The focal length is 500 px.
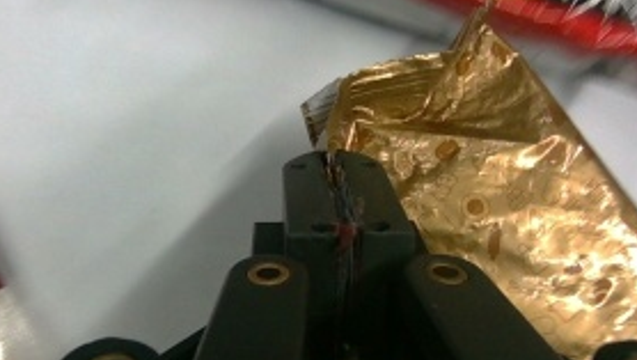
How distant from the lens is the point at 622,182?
15.4 centimetres

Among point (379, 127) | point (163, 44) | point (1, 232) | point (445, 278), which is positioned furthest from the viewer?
point (163, 44)

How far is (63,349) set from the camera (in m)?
0.113

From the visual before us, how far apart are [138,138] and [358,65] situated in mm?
69

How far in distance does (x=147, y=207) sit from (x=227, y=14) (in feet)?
0.217

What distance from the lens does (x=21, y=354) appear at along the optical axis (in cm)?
11.1

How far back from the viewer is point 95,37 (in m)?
0.143

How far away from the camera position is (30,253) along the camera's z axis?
0.391ft

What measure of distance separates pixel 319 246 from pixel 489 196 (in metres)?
0.036

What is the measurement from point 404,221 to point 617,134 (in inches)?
4.46

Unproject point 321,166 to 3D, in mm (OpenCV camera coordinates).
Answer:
(0, -3, 97)

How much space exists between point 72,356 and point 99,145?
8.5cm

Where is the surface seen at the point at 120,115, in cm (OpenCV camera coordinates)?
(-5.6, -1.8, 13.6)

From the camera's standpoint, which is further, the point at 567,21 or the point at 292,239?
the point at 567,21

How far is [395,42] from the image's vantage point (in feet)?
0.519

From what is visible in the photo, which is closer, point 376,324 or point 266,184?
point 376,324

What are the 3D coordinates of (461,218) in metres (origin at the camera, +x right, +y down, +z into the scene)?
(0.026, 0.007, 0.093)

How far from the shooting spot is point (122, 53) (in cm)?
14.3

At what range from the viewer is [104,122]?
0.134 m

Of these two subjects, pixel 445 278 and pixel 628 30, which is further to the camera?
pixel 628 30

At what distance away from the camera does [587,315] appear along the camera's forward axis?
0.293 feet

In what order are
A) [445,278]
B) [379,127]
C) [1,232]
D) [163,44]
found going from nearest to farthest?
[445,278] < [379,127] < [1,232] < [163,44]

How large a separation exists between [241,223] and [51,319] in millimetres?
52
